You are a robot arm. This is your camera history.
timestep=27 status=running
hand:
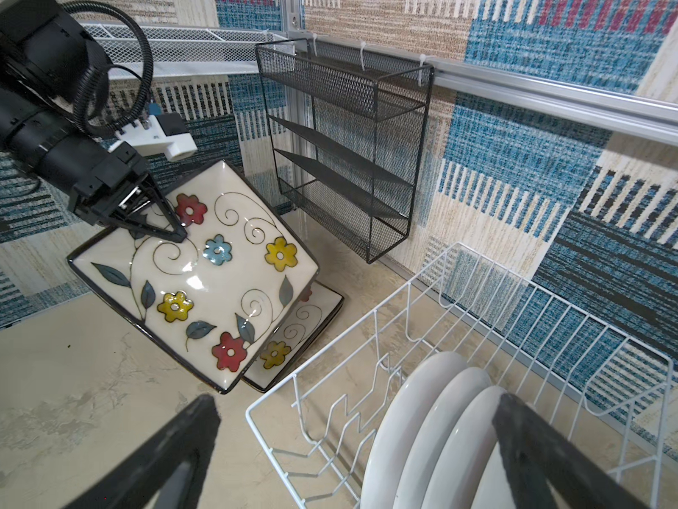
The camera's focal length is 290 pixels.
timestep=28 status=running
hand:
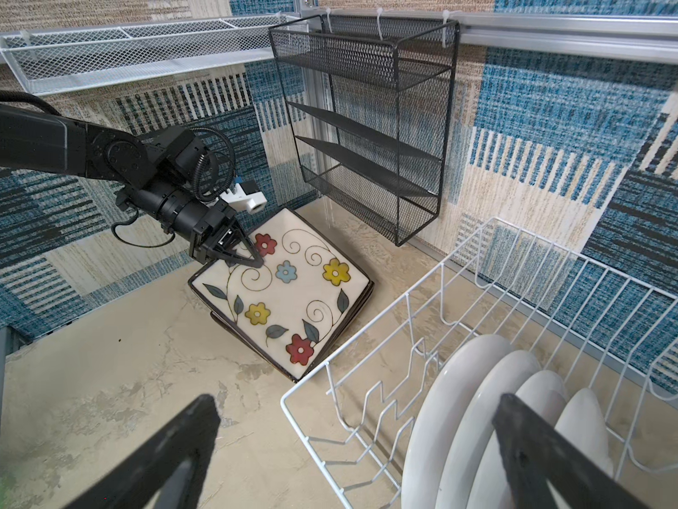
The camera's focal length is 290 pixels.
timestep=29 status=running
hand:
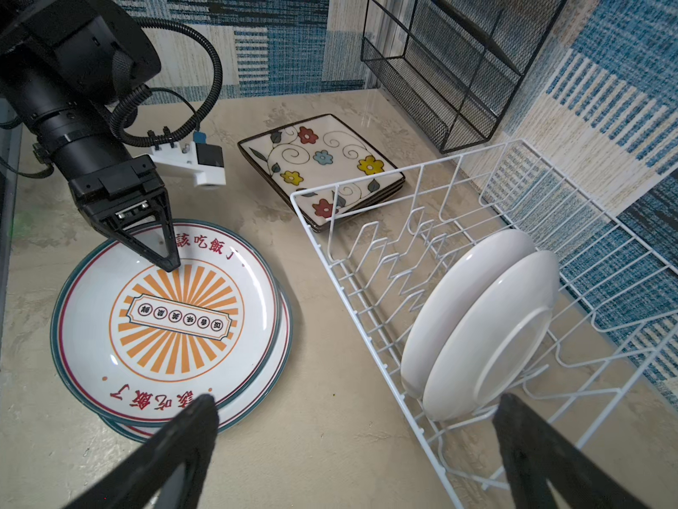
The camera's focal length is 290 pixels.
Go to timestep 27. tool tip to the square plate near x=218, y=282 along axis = 25.1 cm
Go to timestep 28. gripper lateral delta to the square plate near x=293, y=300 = left by 10.9 cm
